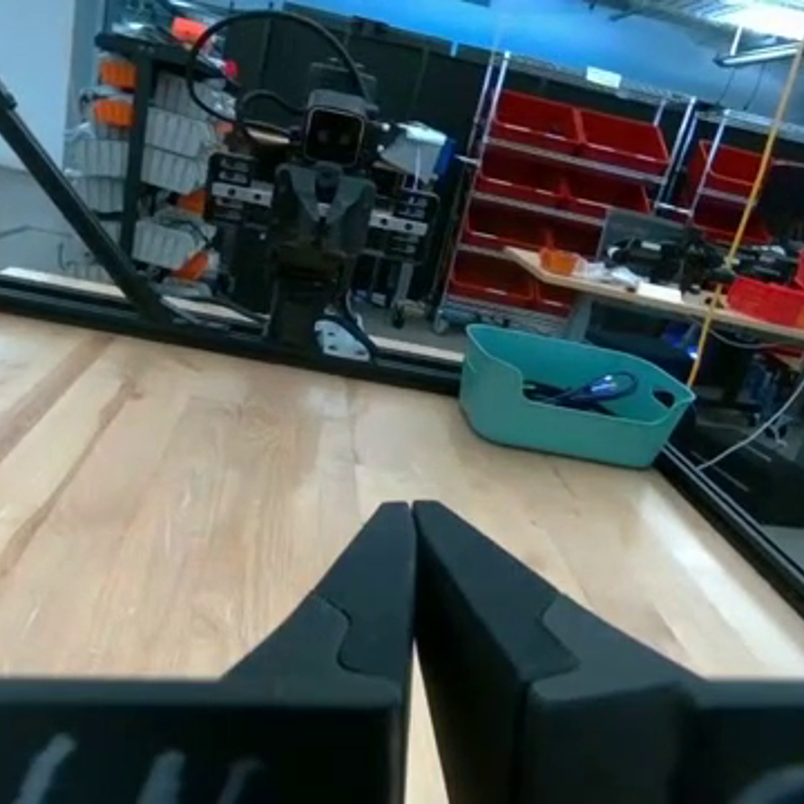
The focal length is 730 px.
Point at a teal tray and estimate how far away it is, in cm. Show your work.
Location: (559, 423)
Endpoints: (462, 378), (677, 420)
Size in pixels = √((677 - 462)² + (420 - 378)²) = 219 px
True size ≈ 19.2 cm
Depth = focal length × true size / size in pixels = 730 × 19.2 / 219 = 64.0 cm
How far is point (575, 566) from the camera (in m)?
0.482
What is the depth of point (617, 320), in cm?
275.4
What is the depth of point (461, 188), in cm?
349.4
